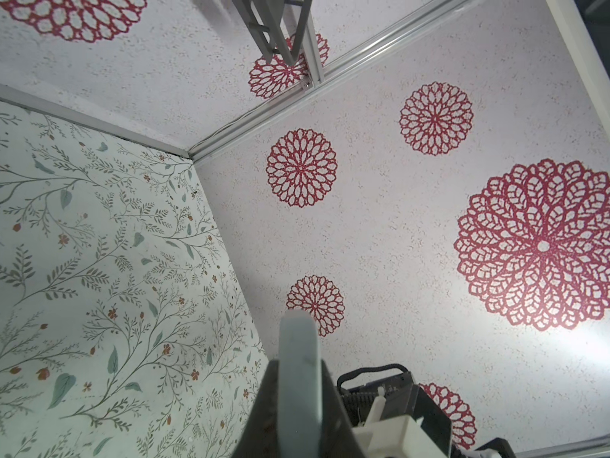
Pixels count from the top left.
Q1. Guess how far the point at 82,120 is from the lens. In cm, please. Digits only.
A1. 43.2

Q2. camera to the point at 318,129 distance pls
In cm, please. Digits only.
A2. 72.5

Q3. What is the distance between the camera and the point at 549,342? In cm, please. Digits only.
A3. 64.5

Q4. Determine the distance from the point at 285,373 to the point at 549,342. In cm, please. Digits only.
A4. 86.5

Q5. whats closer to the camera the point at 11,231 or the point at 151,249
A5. point at 11,231

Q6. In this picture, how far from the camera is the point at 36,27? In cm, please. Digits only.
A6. 31.1

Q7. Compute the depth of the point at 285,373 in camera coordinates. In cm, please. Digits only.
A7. 6.9

